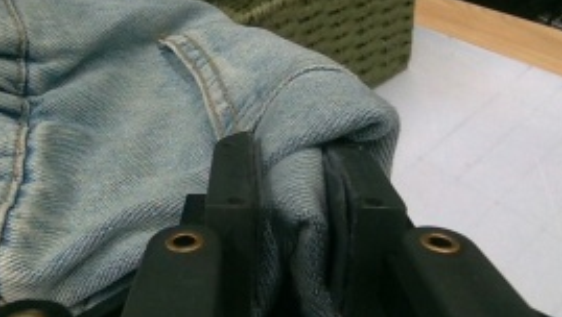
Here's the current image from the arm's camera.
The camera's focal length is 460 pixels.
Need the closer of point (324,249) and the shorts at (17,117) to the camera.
point (324,249)
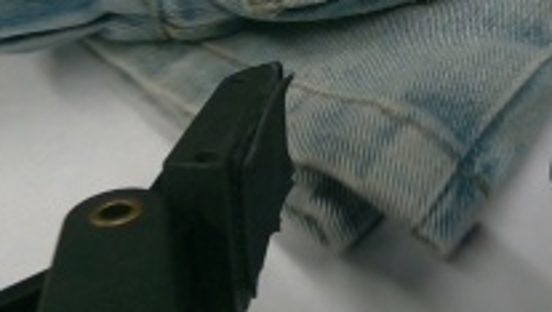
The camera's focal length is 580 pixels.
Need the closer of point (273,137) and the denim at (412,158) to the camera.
point (273,137)
